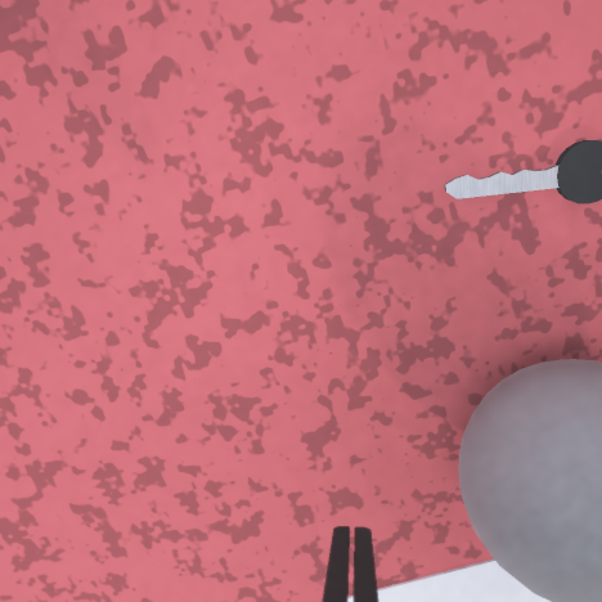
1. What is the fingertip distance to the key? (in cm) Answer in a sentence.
The distance from the fingertips to the key is 11.6 centimetres.
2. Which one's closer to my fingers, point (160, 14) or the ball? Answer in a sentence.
In the comparison of point (160, 14) and the ball, the gripper's nearest is the ball.
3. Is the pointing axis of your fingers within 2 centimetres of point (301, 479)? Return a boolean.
false
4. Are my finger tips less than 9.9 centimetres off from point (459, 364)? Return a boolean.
true
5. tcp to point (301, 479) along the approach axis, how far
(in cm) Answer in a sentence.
In the gripper's forward direction, the gap from the tips to point (301, 479) measures 6.4 centimetres.
